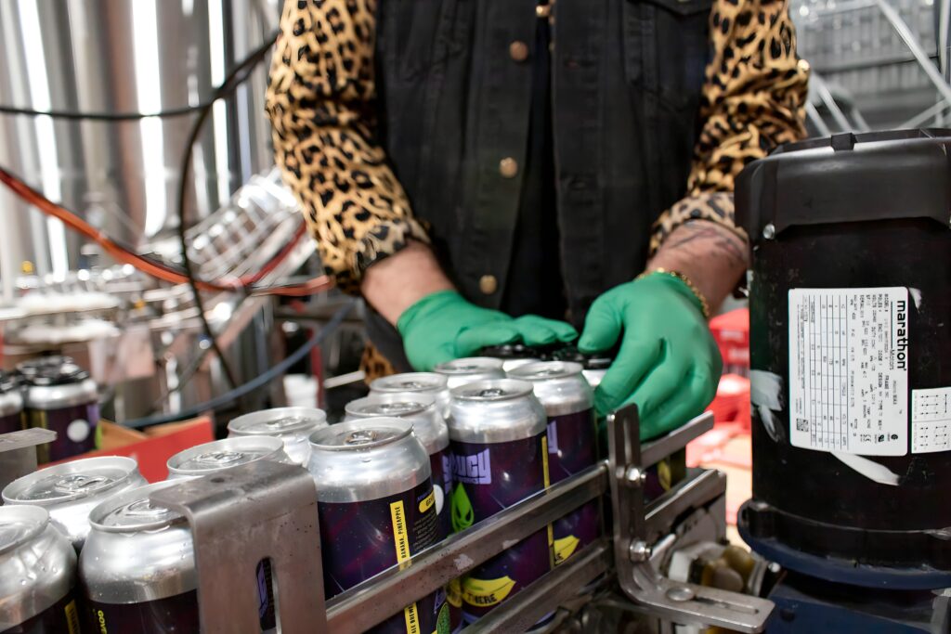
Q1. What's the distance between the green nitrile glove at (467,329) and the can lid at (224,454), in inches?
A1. ~11.4 in.

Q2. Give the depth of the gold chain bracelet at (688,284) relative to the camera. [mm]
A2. ~700 mm.

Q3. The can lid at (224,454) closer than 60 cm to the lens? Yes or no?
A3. Yes.

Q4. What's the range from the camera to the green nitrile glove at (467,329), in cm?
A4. ~68.6 cm.

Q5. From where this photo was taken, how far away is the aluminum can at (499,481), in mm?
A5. ~476 mm.

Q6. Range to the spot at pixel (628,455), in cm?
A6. ~53.6 cm.

